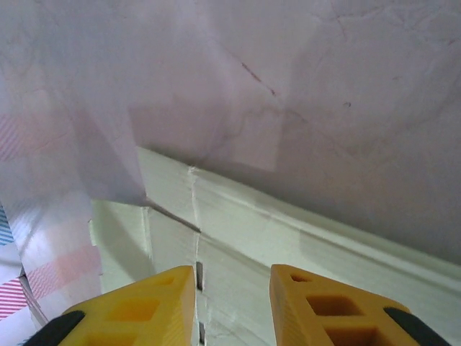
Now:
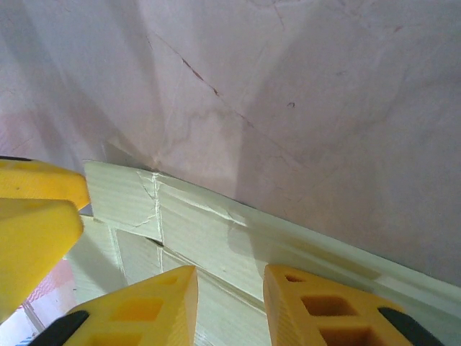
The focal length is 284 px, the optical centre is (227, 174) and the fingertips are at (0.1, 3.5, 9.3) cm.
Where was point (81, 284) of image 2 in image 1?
[108, 269]
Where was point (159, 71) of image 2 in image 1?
[216, 74]
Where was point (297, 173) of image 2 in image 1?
[349, 164]
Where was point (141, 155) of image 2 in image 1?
[188, 148]
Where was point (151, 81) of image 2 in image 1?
[206, 82]
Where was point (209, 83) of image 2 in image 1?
[267, 84]
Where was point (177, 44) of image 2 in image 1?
[237, 50]
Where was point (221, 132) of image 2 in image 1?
[275, 128]
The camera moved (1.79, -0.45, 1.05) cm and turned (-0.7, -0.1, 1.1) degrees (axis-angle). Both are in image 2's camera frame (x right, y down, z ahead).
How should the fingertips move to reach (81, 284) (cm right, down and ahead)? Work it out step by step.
Match in image 1: (108, 269)
Lens distortion: small
Without the rotation = (108, 269) rotated by (0.7, 0.1, -1.1) degrees = (111, 267)
Parallax in x = 111 - 81 = 30 px
Pixels from centre = 111 - 227 = -116 px
Depth = (focal length · move right - pixels from centre · move ahead) / parallax = (284 · 1.79 - (-116) · 1.05) / 30 = (508.36 - (-121.8)) / 30 = 630.16 / 30 = 21.0 cm
Right of the camera ≈ -10.9 cm
Down from the camera ≈ 8.3 cm
Offset = (right, down, depth) - fingertips = (-10.9, 8.3, 21.0) - (0.1, 3.5, 9.3) = (-11.0, 4.8, 11.7) cm
Between the fingers? no
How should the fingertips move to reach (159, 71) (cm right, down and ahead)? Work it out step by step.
Match in image 1: (216, 74)
Lens distortion: small
Without the rotation = (216, 74) rotated by (0.7, 0.1, -1.1) degrees = (214, 70)
Parallax in x = 214 - 159 = 55 px
Pixels from centre = 214 - 227 = -13 px
Depth = (focal length · move right - pixels from centre · move ahead) / parallax = (284 · 1.79 - (-13) · 1.05) / 55 = (508.36 - (-13.65)) / 55 = 522.01 / 55 = 9.5 cm
Right of the camera = (x - centre x) · depth / focal length = (159 - 227) · 9.5 / 284 = -2.3 cm
Down from the camera = (y - centre y) · depth / focal length = (71 - 174) · 9.5 / 284 = -3.4 cm
Offset = (right, down, depth) - fingertips = (-2.3, -3.4, 9.5) - (0.1, 3.5, 9.3) = (-2.4, -6.9, 0.2) cm
Between the fingers? no
